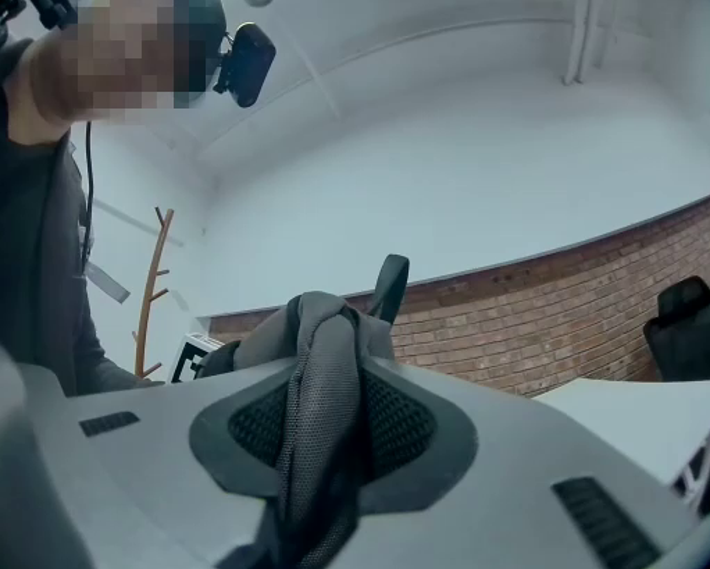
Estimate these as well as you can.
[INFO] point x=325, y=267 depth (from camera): 51.8 inches
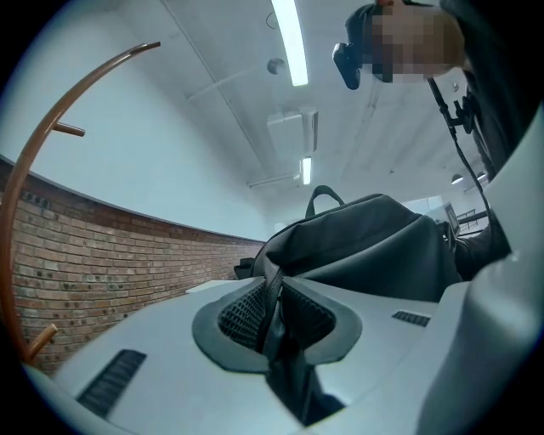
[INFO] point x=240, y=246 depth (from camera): 102.6 inches
